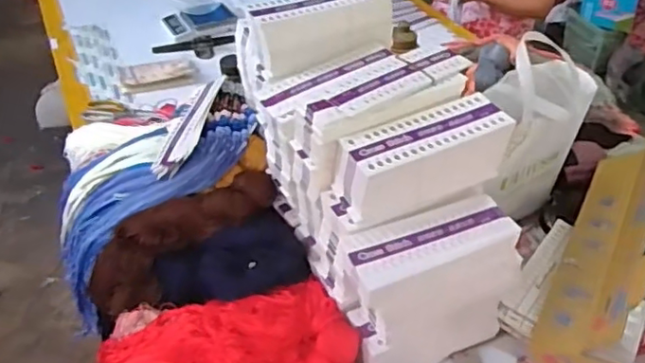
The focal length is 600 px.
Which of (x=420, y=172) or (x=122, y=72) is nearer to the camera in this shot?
(x=420, y=172)

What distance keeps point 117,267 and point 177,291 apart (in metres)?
0.12

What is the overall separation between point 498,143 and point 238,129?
1.535 feet

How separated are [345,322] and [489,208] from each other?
0.28m

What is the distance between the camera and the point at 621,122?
4.725 feet

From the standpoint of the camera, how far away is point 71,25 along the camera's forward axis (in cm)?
187.9

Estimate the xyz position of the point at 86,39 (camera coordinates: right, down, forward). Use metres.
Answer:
(-0.722, -0.435, 1.815)

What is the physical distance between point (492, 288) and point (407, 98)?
0.34 metres

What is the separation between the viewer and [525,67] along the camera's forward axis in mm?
982

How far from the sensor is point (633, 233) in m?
1.01

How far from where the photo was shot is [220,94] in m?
1.18

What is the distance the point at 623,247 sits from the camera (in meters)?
1.00

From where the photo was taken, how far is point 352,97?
878 millimetres

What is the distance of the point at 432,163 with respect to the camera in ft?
2.79

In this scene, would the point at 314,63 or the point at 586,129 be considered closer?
the point at 314,63

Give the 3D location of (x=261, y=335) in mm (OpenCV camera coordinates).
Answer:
(-95, 241, 939)

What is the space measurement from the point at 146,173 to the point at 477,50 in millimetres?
830

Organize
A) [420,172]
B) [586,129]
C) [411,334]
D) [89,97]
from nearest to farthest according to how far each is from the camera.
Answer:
1. [420,172]
2. [411,334]
3. [586,129]
4. [89,97]

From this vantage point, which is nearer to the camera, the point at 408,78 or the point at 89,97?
the point at 408,78

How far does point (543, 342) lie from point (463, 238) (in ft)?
0.78

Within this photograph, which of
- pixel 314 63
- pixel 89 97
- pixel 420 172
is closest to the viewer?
pixel 420 172

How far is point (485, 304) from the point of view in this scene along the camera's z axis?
3.274 feet

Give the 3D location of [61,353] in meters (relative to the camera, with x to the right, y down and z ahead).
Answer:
(-0.734, 0.481, 1.650)
